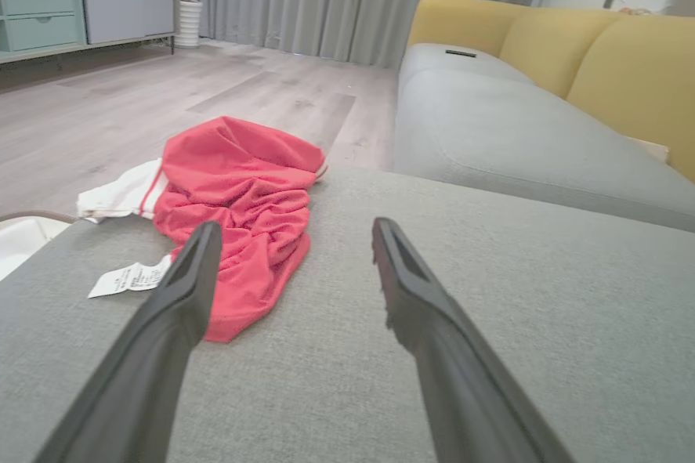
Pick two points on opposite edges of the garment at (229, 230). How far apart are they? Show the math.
Real span ≈ 13.8 cm
Endpoints: (152, 217), (308, 244)
Span in pixels = √((308 − 152)² + (244 − 217)²) = 158 px
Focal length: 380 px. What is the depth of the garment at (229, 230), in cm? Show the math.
Depth = focal length × real span / span in pixels = 380 × 13.8 / 158 = 33.2 cm
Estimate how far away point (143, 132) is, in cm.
152.8
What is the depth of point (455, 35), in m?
2.663
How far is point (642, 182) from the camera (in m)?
0.682
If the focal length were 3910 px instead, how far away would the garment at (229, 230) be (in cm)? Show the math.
Depth = focal length × real span / span in pixels = 3910 × 13.8 / 158 = 341.5 cm
